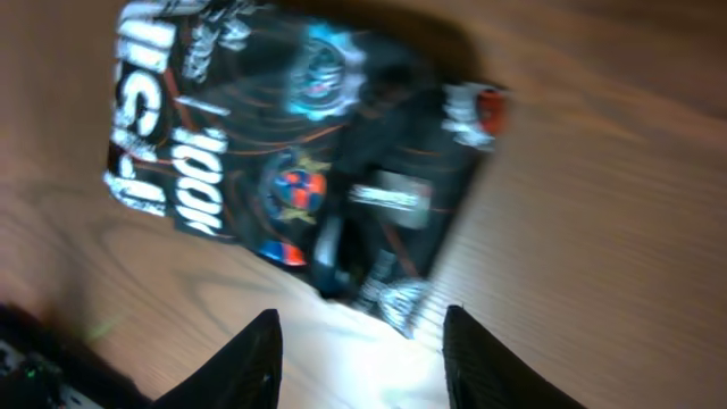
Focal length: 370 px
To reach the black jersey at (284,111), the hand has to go left.
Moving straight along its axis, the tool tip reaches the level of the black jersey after 139 mm.
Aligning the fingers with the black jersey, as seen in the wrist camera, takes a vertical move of 31 mm up.
